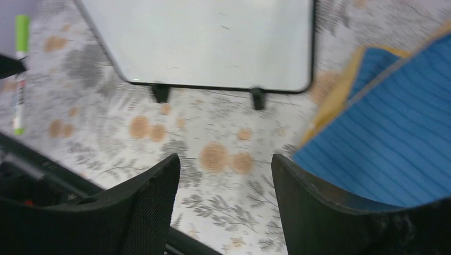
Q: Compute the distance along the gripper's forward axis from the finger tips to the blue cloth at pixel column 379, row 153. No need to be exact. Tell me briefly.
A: 46mm.
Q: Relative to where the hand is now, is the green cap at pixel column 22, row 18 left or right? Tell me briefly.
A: Left, I think.
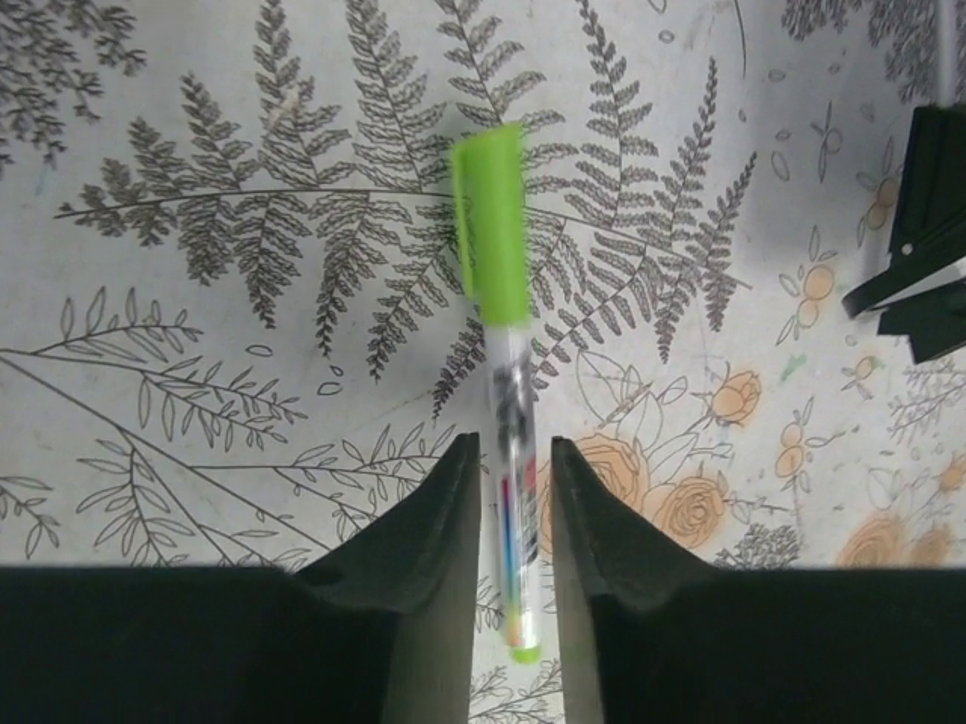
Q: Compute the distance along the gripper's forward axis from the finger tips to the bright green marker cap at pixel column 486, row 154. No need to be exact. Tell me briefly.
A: 37mm.
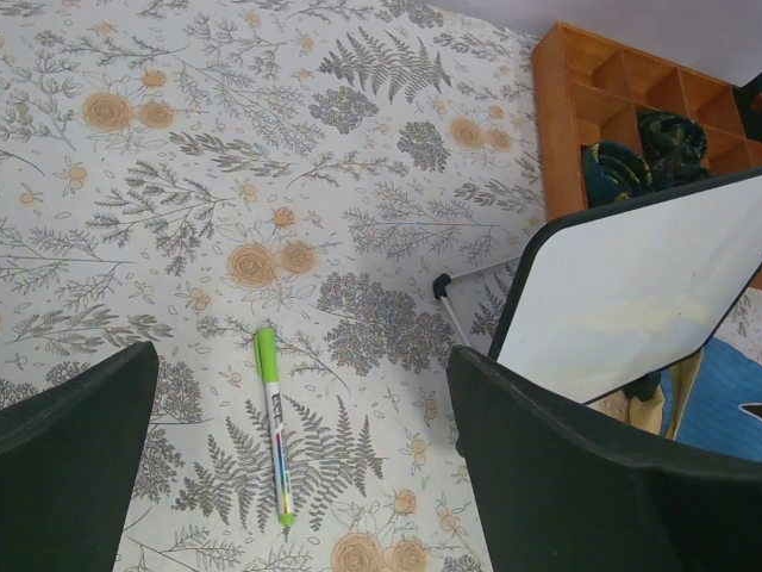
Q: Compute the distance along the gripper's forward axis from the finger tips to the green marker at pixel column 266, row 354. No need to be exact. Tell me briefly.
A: 133mm.
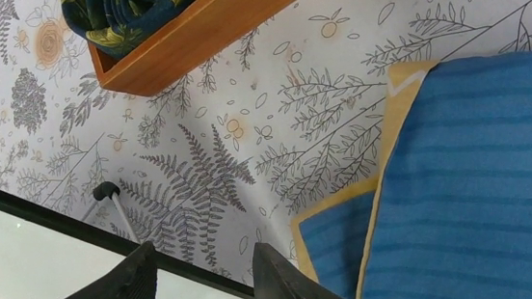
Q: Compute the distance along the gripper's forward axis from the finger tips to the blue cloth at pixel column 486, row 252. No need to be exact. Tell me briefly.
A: 15mm.
